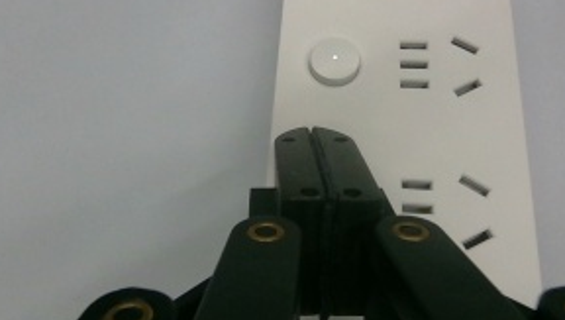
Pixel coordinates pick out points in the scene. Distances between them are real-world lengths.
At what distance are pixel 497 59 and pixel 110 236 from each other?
13.4cm

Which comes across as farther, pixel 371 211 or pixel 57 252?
pixel 57 252

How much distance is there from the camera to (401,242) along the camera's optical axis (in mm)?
72

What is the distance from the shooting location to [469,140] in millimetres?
115

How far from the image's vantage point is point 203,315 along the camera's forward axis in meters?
0.06

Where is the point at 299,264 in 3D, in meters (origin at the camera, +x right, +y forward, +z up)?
(0.003, 0.068, -0.017)

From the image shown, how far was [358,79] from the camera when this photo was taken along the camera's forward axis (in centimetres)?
12.5

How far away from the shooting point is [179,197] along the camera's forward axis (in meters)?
0.15

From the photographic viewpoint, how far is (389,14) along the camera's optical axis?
0.13m

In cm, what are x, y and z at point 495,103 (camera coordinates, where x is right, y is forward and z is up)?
(5.9, 11.9, 1.6)

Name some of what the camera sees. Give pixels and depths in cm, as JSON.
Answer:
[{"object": "round button", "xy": [334, 59], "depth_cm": 12.6}]

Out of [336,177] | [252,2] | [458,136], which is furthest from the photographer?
[252,2]

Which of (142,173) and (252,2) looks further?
(252,2)

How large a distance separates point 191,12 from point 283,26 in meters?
0.06

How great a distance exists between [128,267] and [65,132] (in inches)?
2.36

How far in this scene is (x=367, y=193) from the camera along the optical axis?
0.08 metres

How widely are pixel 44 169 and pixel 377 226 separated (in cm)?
13.2

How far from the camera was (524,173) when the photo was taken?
111 mm
